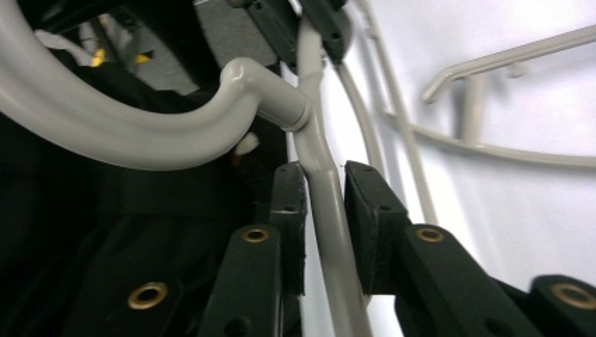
Out of the surface at (110, 268) and the surface at (569, 195), which one is the farther away?
The farther one is the surface at (110, 268).
Please compare the surface at (160, 23) and the surface at (398, 86) and say which is nearer to the camera.
The surface at (398, 86) is nearer.
What's the z-distance of the surface at (49, 84) from the camera?
The depth is 6.2cm.
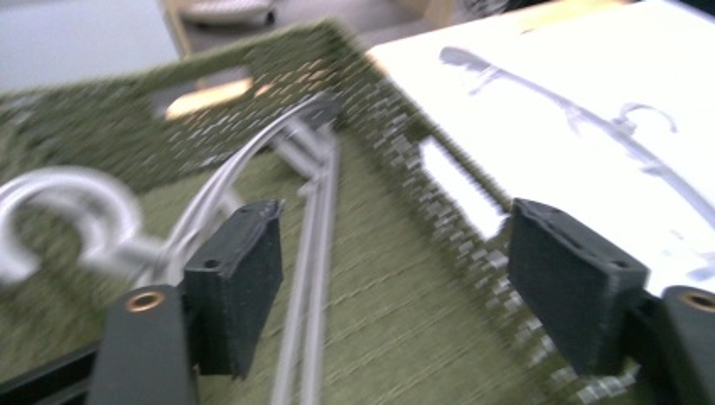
Out of the surface at (169, 17) and the surface at (327, 174), which one is the farther away?
The farther one is the surface at (169, 17).
Please compare the surface at (685, 264) and the surface at (245, 321) and say which is nearer to the camera.
The surface at (245, 321) is nearer.
What's the z-distance of the surface at (402, 193) from the camera?
The depth is 31.3cm.
